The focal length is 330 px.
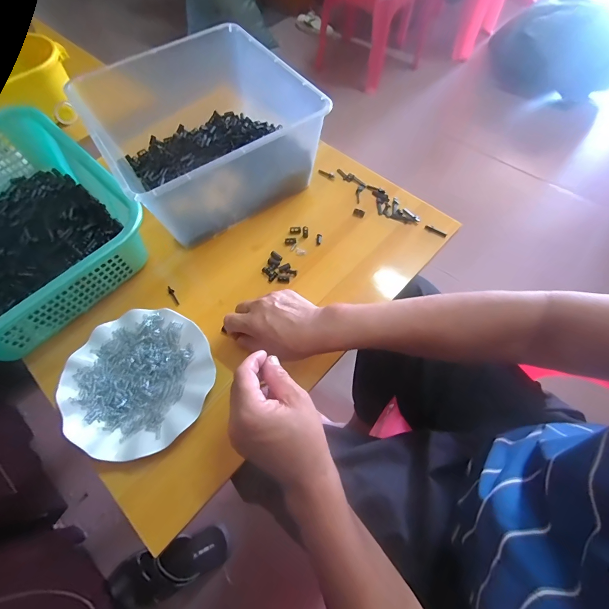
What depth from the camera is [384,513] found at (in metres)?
0.388

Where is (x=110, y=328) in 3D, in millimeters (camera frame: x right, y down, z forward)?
(-260, 33, 438)

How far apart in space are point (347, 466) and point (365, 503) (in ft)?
0.153

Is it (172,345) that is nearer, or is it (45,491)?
(172,345)

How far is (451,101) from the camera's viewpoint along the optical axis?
65.90 inches

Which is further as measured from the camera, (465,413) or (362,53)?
(362,53)

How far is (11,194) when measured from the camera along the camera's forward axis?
0.564 metres

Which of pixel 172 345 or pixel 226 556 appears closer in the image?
pixel 172 345

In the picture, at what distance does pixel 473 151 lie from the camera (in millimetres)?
1351

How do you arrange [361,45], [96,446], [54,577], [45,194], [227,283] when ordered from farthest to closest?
[361,45] > [54,577] > [45,194] > [227,283] > [96,446]

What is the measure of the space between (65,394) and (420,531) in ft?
1.491

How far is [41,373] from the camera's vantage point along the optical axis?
44.2 centimetres

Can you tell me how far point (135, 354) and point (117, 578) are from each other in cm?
61.8

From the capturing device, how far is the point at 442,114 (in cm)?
172.6

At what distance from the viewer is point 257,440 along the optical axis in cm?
28.1

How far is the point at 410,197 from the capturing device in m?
0.549

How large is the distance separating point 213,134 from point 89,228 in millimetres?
287

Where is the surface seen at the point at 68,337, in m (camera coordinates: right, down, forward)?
(-0.335, 0.047, 0.463)

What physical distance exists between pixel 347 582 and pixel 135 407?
29.7 cm

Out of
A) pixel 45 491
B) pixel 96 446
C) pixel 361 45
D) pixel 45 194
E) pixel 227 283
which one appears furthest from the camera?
pixel 361 45

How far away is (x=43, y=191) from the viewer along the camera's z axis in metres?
0.558

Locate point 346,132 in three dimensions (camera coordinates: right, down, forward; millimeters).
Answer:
(240, -989, 1878)

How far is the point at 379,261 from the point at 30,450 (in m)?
0.929
